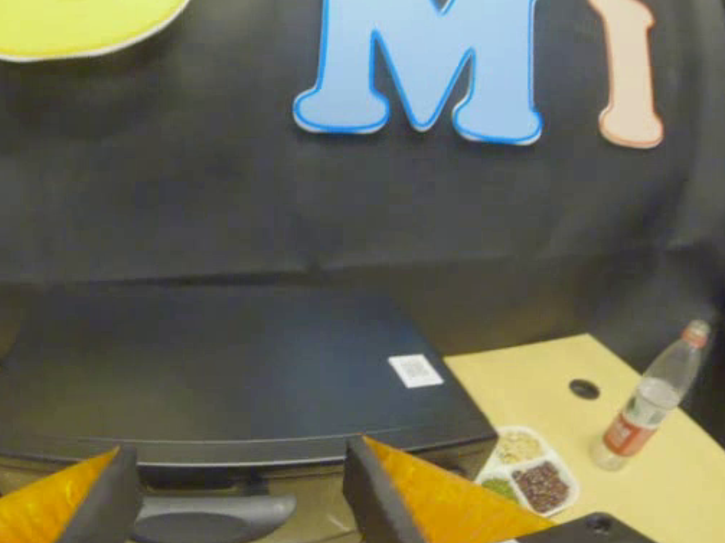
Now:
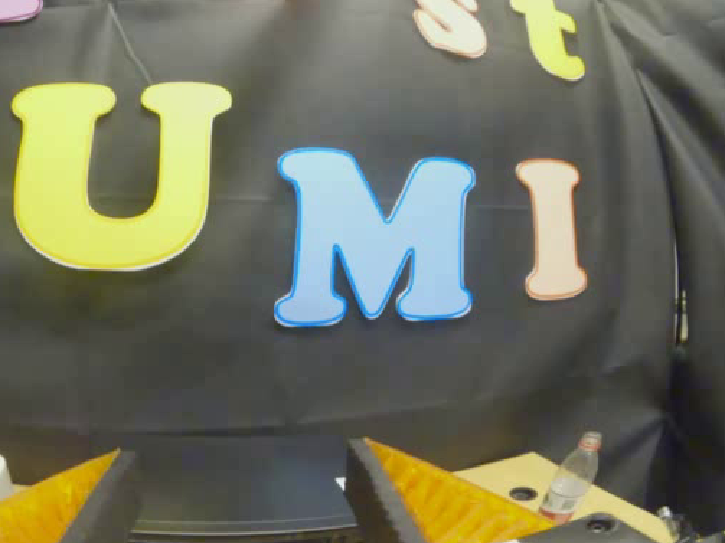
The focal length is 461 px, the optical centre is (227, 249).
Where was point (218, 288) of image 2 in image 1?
[217, 87]
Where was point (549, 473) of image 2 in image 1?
[616, 367]
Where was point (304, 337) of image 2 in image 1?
[333, 148]
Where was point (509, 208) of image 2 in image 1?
[580, 31]
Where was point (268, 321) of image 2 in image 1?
[286, 124]
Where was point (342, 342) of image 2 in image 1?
[382, 159]
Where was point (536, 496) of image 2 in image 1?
[604, 396]
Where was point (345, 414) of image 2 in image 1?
[384, 258]
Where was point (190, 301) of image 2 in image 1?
[180, 104]
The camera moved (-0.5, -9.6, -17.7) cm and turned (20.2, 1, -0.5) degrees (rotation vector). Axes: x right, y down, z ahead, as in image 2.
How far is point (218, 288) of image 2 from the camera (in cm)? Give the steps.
Match in image 1: (217, 87)
Lens distortion: too large to triangulate
Depth by eye ≈ 68.9 cm
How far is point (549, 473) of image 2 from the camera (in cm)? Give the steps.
Match in image 1: (616, 367)
Lens distortion: too large to triangulate
Depth by eye ≈ 62.6 cm
